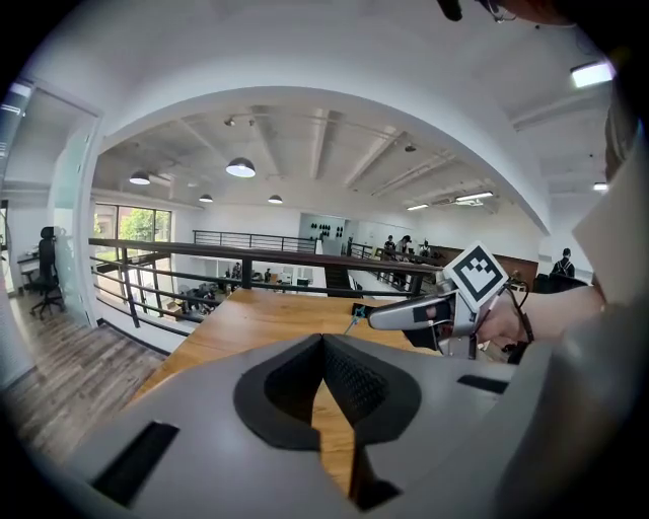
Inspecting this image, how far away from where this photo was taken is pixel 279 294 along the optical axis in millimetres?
835

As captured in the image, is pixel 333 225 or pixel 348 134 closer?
pixel 348 134

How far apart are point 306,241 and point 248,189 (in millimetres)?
3238

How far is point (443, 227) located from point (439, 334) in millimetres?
6829

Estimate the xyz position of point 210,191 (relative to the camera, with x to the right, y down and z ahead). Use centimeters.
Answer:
(-467.5, -285.7, 521.3)

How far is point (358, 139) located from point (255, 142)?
2666 mm

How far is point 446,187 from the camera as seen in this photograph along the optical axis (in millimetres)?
3883

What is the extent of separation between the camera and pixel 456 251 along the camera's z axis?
15.186 ft

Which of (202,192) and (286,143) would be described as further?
(202,192)

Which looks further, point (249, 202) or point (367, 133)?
point (249, 202)

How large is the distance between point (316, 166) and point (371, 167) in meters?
1.782

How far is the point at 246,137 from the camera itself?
2.993 metres

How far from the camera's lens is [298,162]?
15.062 feet

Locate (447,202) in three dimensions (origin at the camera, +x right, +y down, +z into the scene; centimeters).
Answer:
(399.7, -184.1, 393.2)

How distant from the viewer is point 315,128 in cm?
294.9

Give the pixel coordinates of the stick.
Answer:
(353, 322)

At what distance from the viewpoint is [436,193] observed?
442.5 centimetres

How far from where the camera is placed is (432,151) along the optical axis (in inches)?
98.54
